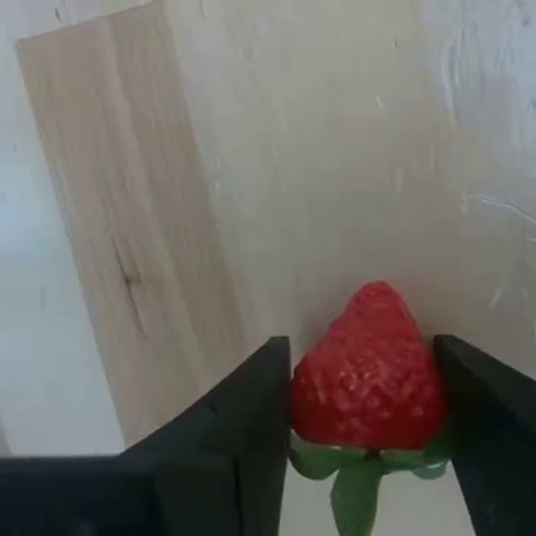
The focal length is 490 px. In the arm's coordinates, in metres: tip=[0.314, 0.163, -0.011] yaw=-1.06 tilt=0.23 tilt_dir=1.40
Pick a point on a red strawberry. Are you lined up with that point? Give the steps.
Red strawberry: at (367, 381)
Spot straight below the gripper: (363, 352)
Error right in the image ≈ 0.002 m
Error up in the image ≈ 0.003 m
Image right, in the arm's axes = (cos(yaw), sin(yaw)) = (cos(-1.06), sin(-1.06)) = (0.489, -0.872)
Image up, in the arm's axes = (-sin(yaw), cos(yaw)) = (0.872, 0.489)
Move = error right × image right + error up × image up = 0.002 × (0.489, -0.872) + 0.003 × (0.872, 0.489) = (0.004, 0.000) m
Target = tip + move = (0.314, 0.163) + (0.004, 0.000) = (0.318, 0.163) m
Length of the move = √(0.004² + 0.000²) = 0.004 m
Lined up (within 0.02 m)? 0.004 < 0.02, so yes
